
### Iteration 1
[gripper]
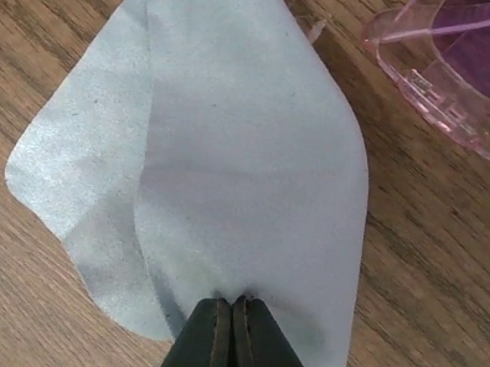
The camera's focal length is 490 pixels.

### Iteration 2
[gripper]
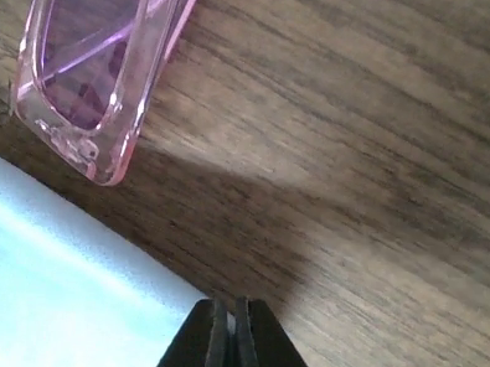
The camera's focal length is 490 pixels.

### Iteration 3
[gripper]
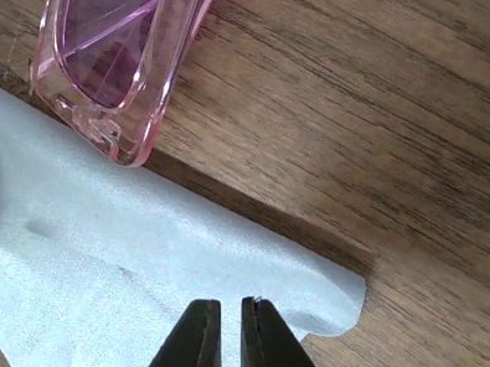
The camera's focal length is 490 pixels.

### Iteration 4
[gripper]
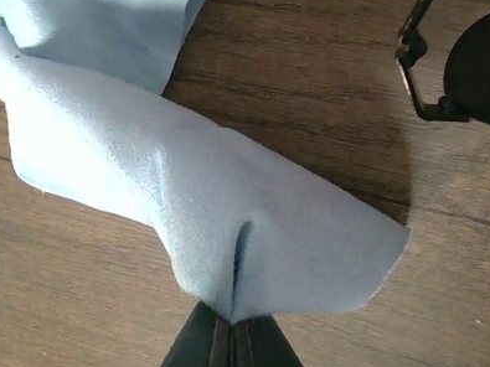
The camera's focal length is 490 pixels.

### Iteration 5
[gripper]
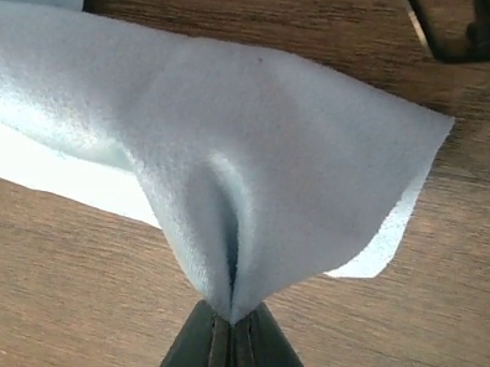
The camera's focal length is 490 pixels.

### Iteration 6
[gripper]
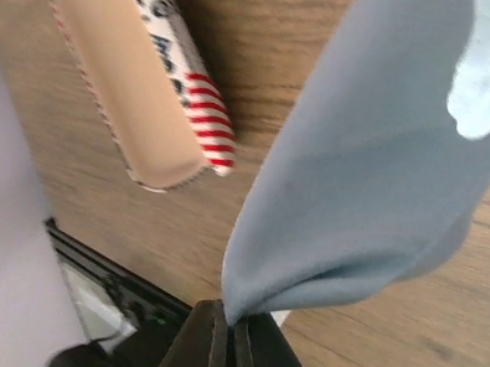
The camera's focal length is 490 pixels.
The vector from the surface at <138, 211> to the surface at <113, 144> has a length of 7.0 cm.
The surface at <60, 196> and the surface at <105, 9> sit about 36.4 cm from each other.
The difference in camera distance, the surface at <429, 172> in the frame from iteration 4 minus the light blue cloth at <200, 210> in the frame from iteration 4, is 4.8 cm.
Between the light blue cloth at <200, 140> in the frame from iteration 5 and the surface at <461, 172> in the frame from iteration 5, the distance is 5.5 cm.
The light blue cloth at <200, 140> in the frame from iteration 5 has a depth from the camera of 8.7 cm.
